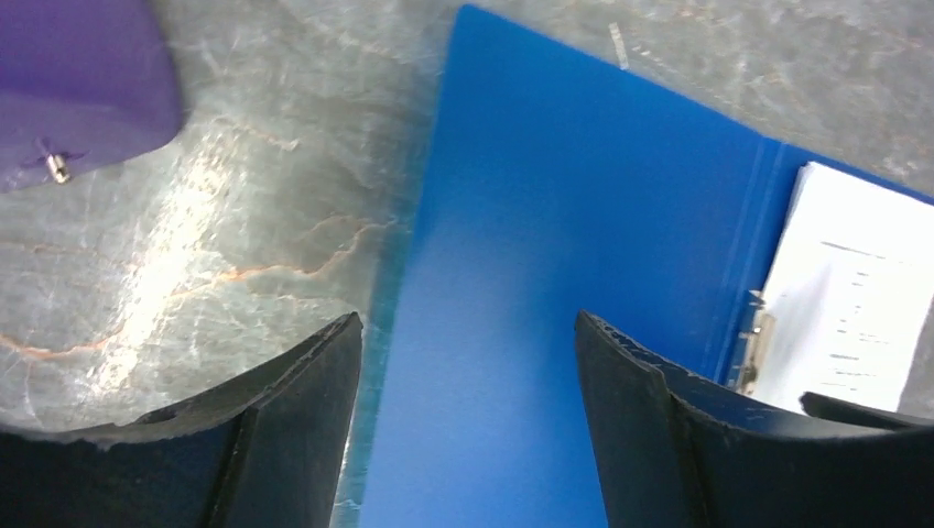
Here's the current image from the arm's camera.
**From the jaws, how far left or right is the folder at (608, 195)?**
0.082m to the right

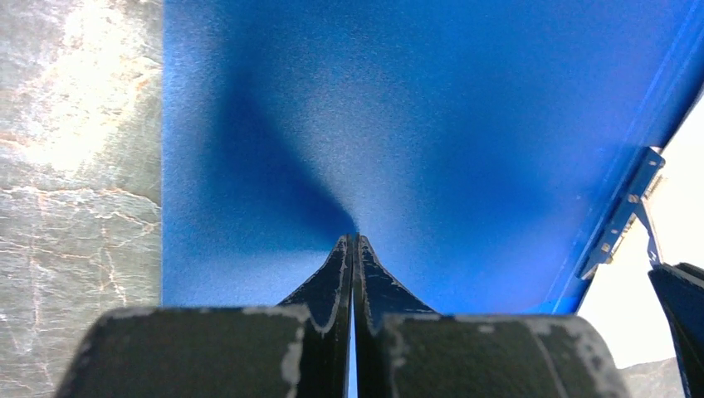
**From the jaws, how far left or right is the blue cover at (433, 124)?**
0.034m to the right

